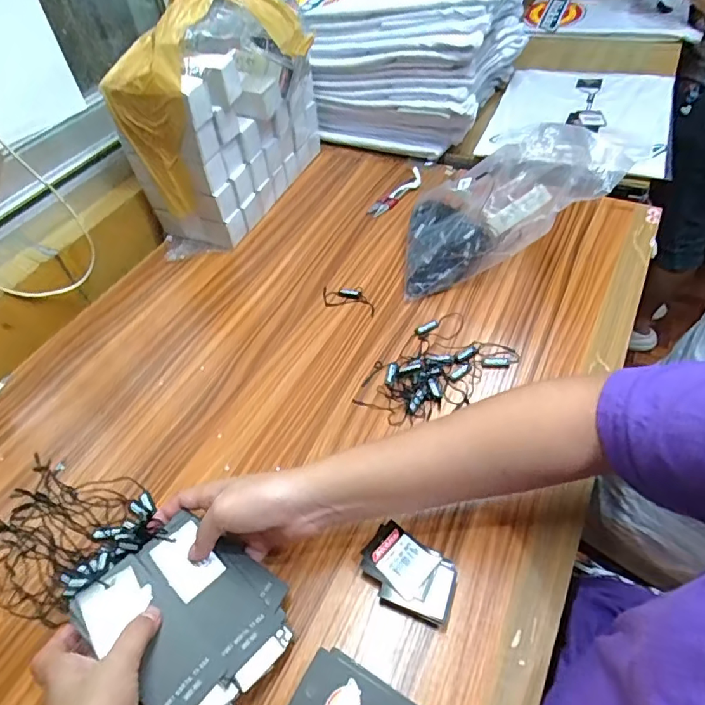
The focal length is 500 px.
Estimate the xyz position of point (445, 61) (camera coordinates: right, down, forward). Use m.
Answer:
(0.127, -0.400, 0.672)

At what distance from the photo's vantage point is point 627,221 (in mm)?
663

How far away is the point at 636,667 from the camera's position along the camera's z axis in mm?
273

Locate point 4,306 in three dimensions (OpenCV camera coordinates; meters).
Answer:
(-0.402, -0.054, 0.571)

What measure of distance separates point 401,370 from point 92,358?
361mm

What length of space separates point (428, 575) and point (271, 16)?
62.9cm

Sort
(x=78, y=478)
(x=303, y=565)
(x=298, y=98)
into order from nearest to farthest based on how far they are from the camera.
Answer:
(x=303, y=565), (x=78, y=478), (x=298, y=98)

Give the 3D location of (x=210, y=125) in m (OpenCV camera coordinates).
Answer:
(-0.170, -0.271, 0.583)

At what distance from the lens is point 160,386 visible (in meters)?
0.550

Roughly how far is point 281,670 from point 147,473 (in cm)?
21.5

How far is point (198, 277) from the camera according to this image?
2.152 feet

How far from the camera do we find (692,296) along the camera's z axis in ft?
5.690

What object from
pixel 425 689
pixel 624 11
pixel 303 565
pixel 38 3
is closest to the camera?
pixel 425 689

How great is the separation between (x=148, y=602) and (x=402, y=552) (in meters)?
0.190

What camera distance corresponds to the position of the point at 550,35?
40.11 inches

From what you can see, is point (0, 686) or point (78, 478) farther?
point (78, 478)

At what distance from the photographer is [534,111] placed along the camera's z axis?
2.908 ft

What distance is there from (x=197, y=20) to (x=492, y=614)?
63.1cm

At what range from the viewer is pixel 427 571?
396 mm

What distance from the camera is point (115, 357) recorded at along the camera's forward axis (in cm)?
58.4

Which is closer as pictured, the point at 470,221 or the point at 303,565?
the point at 303,565

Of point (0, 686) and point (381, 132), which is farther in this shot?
point (381, 132)

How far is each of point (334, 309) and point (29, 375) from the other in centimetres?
36.5
